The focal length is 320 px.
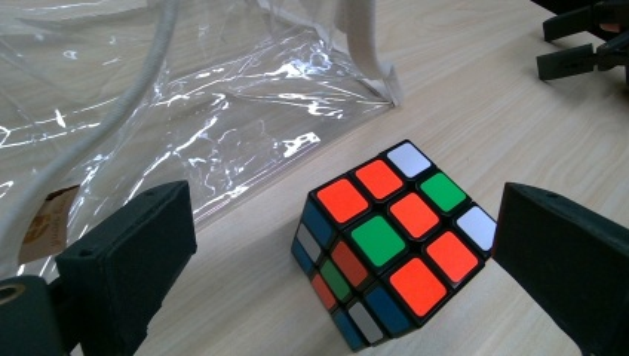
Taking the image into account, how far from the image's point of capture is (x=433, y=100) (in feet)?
0.850

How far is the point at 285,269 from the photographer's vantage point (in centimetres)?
15.6

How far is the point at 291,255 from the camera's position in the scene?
161 millimetres

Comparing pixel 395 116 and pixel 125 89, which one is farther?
pixel 395 116

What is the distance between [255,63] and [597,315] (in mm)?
234

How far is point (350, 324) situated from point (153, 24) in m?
0.253

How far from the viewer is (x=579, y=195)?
0.748 ft

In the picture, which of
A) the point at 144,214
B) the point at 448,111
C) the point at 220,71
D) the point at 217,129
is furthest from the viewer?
the point at 448,111

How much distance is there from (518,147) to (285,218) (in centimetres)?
19.2

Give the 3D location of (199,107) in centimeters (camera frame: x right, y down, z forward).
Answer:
(-7.3, -4.5, 20.4)

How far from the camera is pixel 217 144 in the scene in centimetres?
19.1

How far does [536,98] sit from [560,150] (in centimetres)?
6.5

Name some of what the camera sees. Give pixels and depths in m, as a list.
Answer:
- cube (393, 241): 0.113 m

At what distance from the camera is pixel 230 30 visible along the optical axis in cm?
26.0

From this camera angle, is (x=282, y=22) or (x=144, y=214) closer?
(x=144, y=214)

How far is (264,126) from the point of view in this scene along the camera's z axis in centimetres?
20.7

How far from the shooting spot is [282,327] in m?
0.141

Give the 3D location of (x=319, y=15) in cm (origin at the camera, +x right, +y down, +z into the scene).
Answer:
(0.5, -15.3, 30.2)
